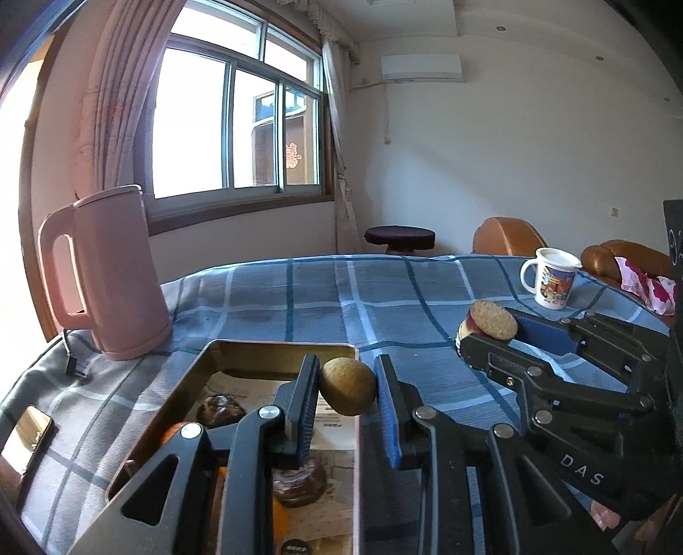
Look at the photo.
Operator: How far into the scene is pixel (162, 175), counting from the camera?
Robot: About 93.7 cm from the camera.
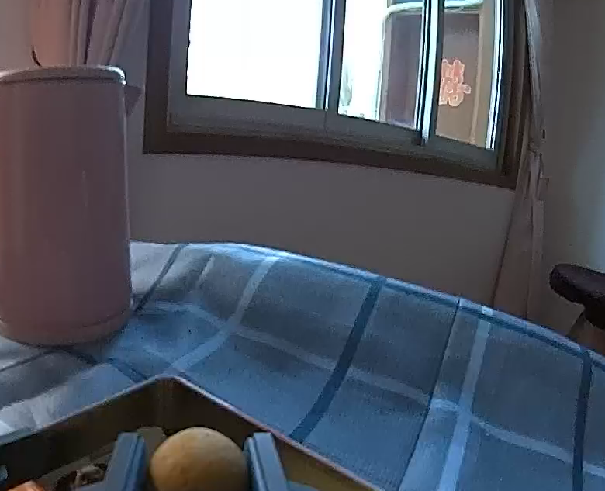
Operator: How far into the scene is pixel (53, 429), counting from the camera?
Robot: About 19.0 cm from the camera.
